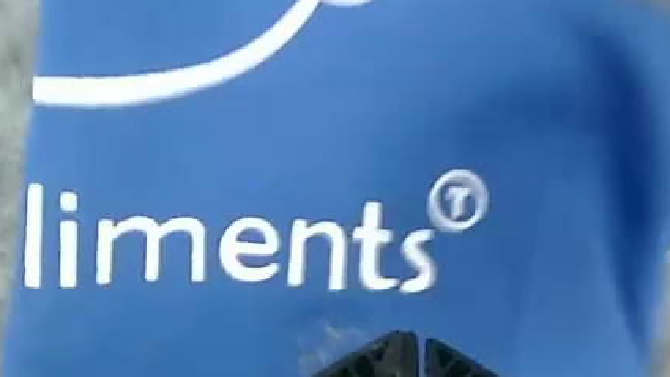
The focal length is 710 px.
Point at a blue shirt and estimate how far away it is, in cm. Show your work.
Location: (339, 98)
Edge pixels: (24, 224), (661, 279)
Size in pixels = sqrt((661 - 24)**2 + (279 - 224)**2) = 639 px
Physical size ~ 14.3 cm
Distance from the camera = focal length * physical size / size in pixels = 710 * 14.3 / 639 = 15.9 cm
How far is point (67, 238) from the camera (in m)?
0.15
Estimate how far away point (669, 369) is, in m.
0.20
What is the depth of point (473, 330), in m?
0.17
